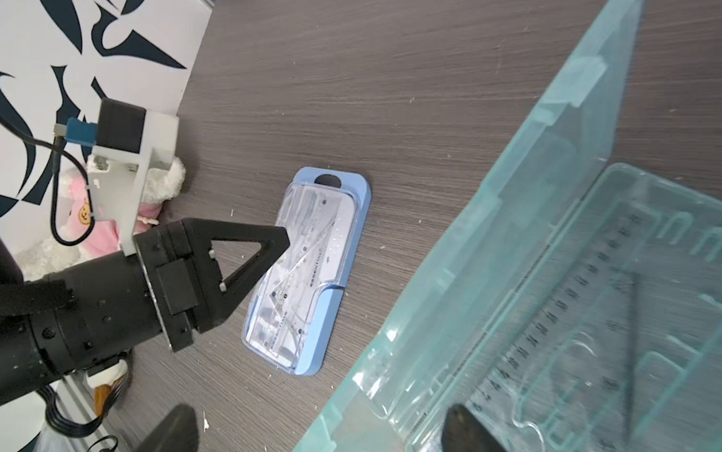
- Is it point (619,384) or point (497,105) that's closer to the camera?
- Point (619,384).
- Point (48,91) from point (482,53), distance? Say it as you would aloud.
- Twenty-five inches.
- Point (100,331) is how far from the camera? Say it as you would aloud.
- Seven inches.
- Estimate the camera's range to point (482,53). Say it as you would aloud.
- Fourteen inches.
- I need the actual distance from point (497,54) to point (497,105), not the on-screen one. Say it as you would aloud.
- Two inches.
- Estimate the distance from the camera to point (497,54). Say it as you would aloud.
- Thirteen inches.
- What's the range from the camera to point (663,159)? Say it as you would aloud.
- Ten inches.
- Does point (48,91) lie beyond 10 inches of the camera?
- Yes.
